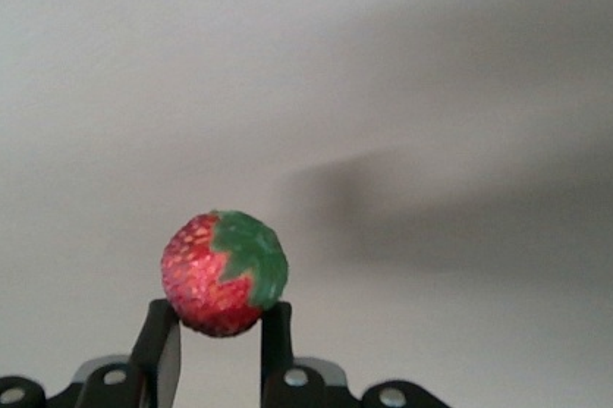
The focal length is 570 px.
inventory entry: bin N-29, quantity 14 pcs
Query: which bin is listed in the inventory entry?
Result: bin N-29
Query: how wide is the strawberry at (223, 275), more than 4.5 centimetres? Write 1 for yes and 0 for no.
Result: 0
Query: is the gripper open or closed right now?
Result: partly open, holding something
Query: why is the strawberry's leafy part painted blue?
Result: it's actually green, not blue.
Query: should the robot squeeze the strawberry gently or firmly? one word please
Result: gently
